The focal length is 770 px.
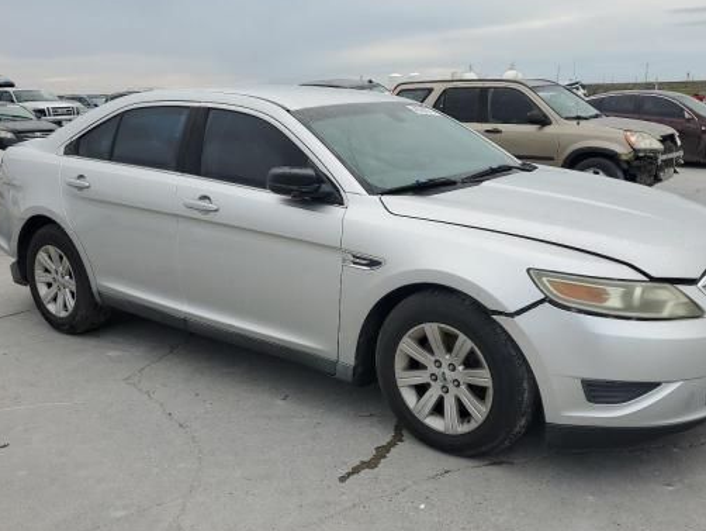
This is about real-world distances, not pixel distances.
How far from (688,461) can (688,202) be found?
141 centimetres

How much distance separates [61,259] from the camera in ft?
16.8

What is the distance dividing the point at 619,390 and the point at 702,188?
1006 cm

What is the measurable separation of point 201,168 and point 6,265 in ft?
13.4

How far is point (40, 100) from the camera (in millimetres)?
25620

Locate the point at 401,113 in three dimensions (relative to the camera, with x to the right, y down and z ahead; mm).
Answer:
(290, -908, 4606)

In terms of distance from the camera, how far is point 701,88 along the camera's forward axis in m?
56.3

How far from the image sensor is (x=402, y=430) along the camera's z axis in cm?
376

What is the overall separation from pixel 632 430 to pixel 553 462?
484 mm

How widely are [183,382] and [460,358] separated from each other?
72.0 inches

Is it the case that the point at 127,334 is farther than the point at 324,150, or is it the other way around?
the point at 127,334

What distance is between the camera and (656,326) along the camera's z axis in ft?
9.79

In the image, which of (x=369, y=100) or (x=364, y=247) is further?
(x=369, y=100)

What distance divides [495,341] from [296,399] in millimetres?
1407

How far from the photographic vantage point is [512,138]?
10.1 meters

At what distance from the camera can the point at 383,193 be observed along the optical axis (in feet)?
12.0

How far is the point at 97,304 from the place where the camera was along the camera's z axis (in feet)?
16.5

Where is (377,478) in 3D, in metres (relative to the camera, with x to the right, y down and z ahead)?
(0.11, 0.91, 3.33)

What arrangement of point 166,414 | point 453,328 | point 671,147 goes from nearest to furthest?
point 453,328 < point 166,414 < point 671,147

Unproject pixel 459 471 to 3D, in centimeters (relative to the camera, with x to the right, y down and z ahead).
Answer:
(46, 89, 335)

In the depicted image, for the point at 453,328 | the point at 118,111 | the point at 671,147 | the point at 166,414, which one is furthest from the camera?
the point at 671,147

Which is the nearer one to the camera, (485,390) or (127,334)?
(485,390)

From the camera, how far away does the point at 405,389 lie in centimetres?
353
